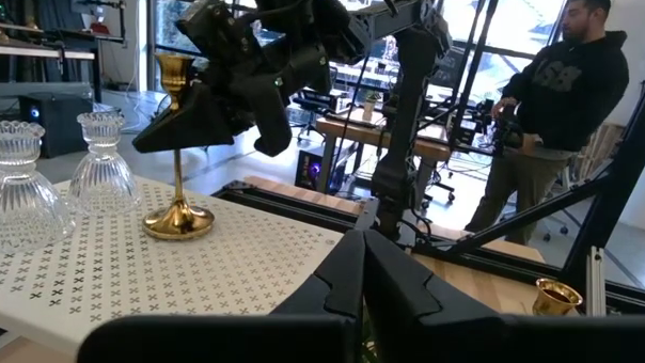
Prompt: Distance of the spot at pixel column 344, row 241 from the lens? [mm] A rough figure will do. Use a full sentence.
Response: The distance from the camera to the spot at pixel column 344, row 241 is 93mm.

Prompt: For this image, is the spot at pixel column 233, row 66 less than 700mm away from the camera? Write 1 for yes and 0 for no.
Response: 1

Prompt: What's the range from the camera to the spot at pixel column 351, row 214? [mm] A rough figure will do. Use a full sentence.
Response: The spot at pixel column 351, row 214 lies at roughly 815mm from the camera.

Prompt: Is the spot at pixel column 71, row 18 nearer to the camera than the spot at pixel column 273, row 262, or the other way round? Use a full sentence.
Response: In this photo, of the spot at pixel column 273, row 262 and the spot at pixel column 71, row 18, the one closer to the camera is the spot at pixel column 273, row 262.

